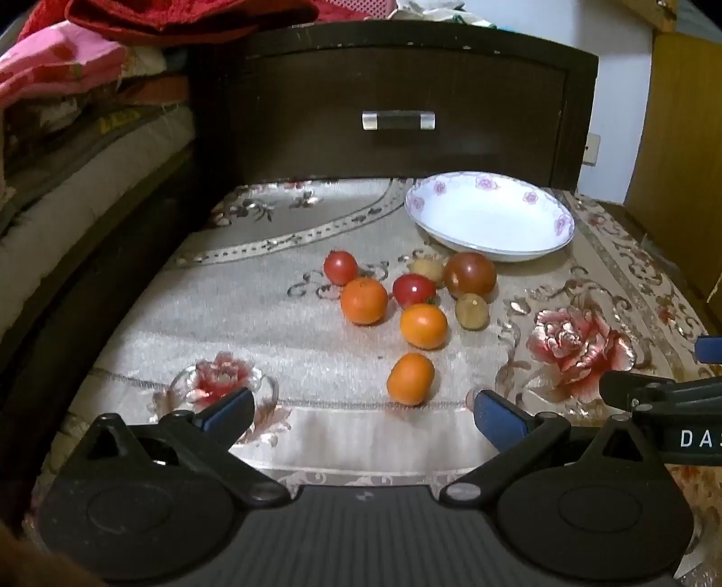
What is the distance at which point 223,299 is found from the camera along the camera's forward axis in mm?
277

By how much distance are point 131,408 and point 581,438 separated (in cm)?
25.6

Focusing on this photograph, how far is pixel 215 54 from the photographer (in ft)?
0.99

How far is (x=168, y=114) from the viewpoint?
318mm

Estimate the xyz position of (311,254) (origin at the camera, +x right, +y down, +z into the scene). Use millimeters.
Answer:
(-50, -57, 321)

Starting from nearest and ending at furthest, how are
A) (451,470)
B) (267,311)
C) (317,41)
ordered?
(451,470) → (267,311) → (317,41)

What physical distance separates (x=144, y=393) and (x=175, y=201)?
268 mm

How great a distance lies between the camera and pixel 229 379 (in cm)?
21.3

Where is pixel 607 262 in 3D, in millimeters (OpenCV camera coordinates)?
(263, -54, 289)

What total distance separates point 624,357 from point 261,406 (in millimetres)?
268

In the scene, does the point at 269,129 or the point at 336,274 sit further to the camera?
the point at 269,129

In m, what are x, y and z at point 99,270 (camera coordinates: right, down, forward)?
(-0.244, -0.040, 0.239)

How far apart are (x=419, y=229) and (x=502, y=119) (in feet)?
0.65

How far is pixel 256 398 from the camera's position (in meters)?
0.20

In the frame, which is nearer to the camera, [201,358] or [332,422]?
[332,422]

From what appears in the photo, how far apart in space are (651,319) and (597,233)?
14.9cm

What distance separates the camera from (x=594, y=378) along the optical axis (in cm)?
19.4

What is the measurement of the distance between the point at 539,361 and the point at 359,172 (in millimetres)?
334

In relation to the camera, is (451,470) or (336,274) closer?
(451,470)

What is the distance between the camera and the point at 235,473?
0.06m

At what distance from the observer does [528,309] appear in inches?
9.85

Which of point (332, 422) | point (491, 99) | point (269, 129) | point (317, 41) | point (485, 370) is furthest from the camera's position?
point (269, 129)

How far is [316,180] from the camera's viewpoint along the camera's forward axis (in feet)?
1.44
